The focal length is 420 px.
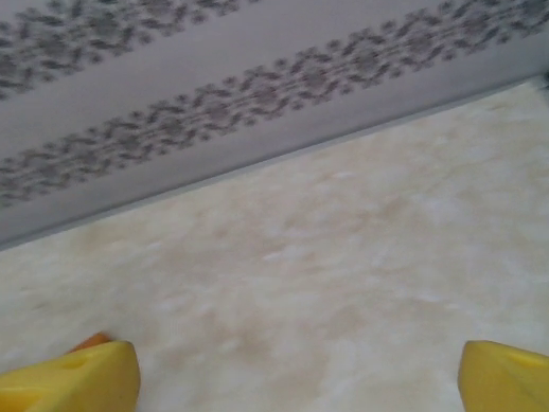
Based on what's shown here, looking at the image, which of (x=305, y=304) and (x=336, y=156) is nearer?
(x=305, y=304)

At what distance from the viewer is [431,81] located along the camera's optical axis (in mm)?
473

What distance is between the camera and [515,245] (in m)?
0.333

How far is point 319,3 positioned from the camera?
40.7 centimetres

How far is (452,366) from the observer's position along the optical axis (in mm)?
293

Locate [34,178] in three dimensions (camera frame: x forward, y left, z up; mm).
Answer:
(551, 309, 36)

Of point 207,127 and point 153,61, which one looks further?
point 207,127

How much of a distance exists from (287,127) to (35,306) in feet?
1.184

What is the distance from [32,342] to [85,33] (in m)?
0.327

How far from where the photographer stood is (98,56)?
0.438 m

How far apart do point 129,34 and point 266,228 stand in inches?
9.41

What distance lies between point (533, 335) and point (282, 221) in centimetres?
24.6

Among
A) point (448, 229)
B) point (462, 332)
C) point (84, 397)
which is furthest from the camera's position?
point (448, 229)

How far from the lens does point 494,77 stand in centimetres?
47.0

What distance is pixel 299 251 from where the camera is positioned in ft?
1.338

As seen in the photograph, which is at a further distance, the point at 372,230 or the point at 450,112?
the point at 450,112

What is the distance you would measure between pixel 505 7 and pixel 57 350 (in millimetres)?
581

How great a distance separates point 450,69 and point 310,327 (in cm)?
33.0

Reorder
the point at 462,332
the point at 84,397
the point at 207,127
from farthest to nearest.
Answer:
the point at 207,127, the point at 462,332, the point at 84,397

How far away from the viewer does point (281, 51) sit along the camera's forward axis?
0.442m

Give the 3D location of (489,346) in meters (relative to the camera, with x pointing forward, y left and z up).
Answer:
(0.081, -0.043, -0.028)

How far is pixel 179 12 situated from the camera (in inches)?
16.08

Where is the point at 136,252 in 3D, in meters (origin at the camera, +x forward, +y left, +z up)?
(0.489, 0.159, -0.054)
